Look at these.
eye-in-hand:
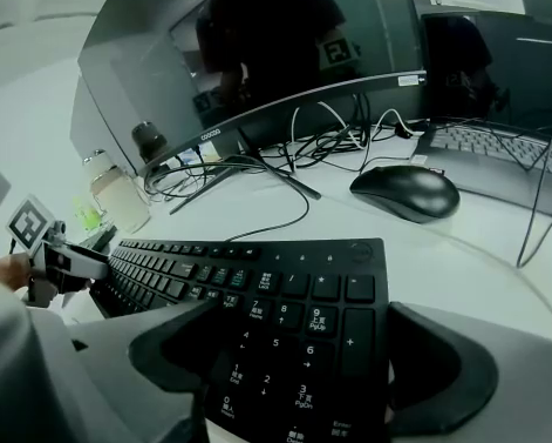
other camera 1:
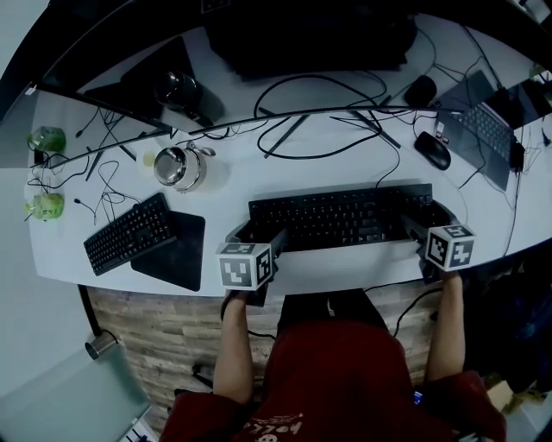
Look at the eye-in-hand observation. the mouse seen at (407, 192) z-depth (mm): 135
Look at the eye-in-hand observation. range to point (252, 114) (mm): 225
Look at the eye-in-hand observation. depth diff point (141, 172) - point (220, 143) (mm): -78
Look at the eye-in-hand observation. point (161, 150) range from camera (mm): 333
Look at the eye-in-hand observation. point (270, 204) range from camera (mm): 242
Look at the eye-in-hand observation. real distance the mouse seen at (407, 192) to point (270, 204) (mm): 167
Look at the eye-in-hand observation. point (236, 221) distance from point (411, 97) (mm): 412
